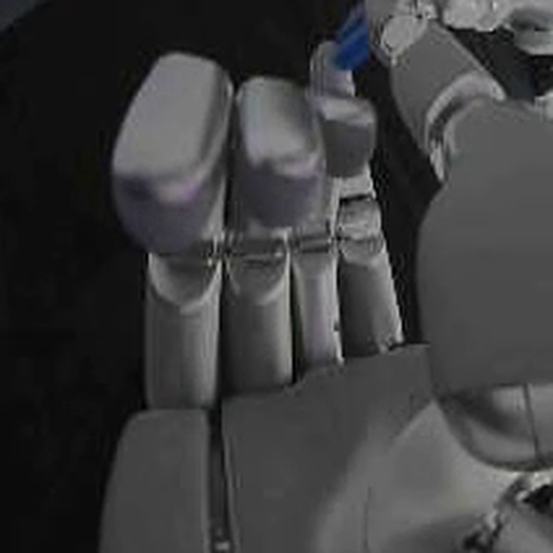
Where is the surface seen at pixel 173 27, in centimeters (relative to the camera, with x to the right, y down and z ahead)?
(-23.5, -38.0, 64.4)

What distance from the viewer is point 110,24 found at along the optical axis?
1.841ft

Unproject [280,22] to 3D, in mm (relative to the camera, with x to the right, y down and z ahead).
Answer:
(-16, -510, 806)

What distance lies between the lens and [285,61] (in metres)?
0.82

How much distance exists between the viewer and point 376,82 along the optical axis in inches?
38.76

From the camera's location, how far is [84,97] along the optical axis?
0.55m

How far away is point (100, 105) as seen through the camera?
0.57m

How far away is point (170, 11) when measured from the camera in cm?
63.7

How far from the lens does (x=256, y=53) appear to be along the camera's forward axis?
76.8 centimetres

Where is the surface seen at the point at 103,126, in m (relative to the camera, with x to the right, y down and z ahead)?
(-0.314, -0.183, 0.576)

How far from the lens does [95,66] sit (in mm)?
554

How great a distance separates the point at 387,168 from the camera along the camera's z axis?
1054 mm
